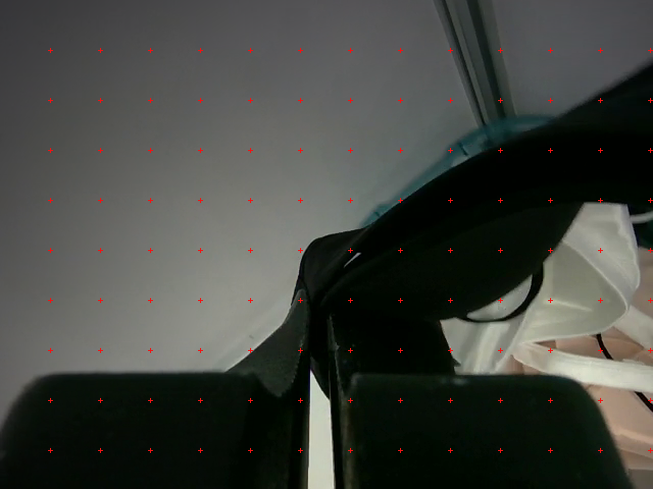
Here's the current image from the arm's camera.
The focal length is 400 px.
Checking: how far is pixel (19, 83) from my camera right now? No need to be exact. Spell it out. twenty-one centimetres
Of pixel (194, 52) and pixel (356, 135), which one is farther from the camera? pixel (356, 135)
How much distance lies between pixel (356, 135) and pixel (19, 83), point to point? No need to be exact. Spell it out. twenty-four centimetres
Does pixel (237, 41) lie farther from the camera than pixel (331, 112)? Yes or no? no
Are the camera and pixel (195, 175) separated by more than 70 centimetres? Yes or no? no
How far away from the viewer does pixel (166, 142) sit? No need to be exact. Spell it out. twenty-seven centimetres
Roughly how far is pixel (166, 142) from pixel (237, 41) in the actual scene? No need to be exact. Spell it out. eight centimetres
